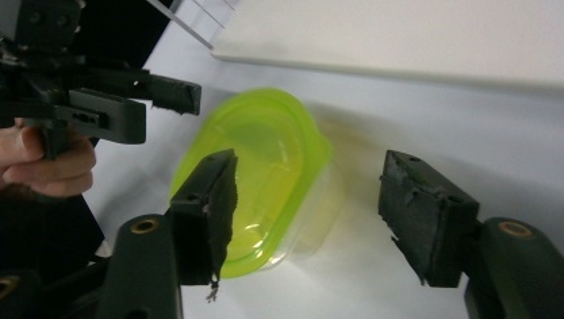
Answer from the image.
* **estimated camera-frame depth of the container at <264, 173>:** 6.2 in
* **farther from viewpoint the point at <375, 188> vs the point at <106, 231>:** the point at <106, 231>
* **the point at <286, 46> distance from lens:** 10.0 in
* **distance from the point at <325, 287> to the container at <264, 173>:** 2.9 in
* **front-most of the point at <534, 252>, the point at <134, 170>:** the point at <534, 252>
